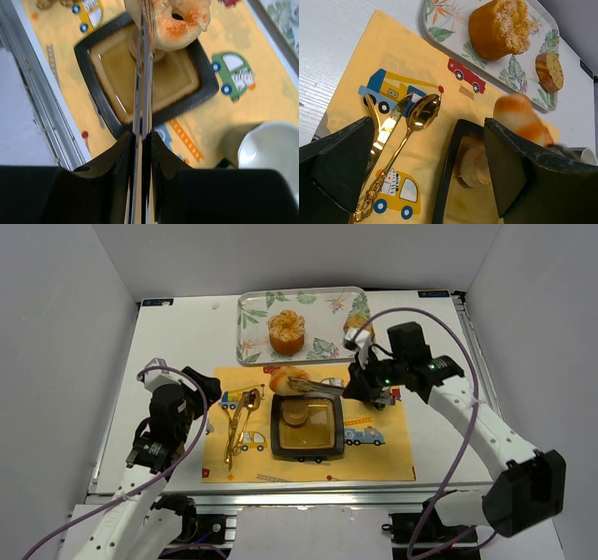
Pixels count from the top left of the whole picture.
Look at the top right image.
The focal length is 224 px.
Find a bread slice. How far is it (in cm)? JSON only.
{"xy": [549, 71], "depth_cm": 57.3}
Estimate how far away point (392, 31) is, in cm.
35.8
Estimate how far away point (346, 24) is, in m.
0.317
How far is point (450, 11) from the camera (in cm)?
43.7
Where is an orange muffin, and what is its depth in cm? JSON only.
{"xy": [502, 27], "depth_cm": 39.2}
